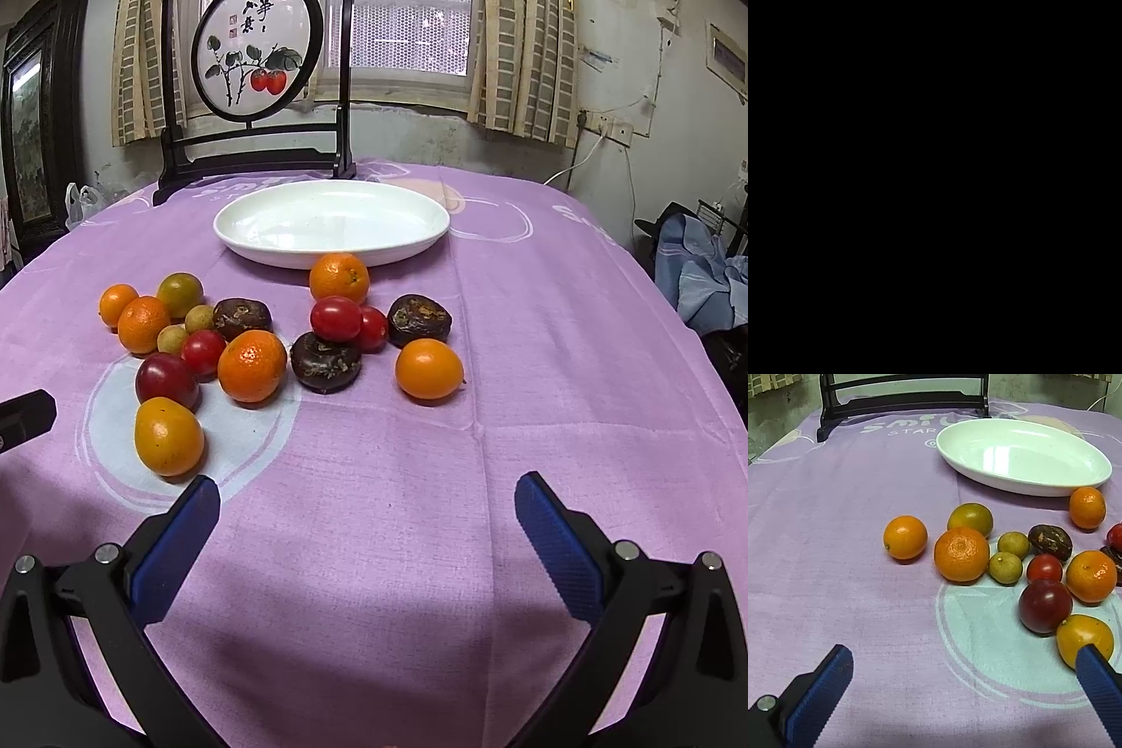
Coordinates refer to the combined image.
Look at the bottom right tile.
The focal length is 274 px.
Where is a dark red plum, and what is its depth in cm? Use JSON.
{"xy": [1044, 605], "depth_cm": 17.3}
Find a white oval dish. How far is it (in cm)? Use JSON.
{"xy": [1023, 457], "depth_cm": 38.4}
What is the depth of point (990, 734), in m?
0.140
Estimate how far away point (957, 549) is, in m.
0.207
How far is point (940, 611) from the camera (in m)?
0.202
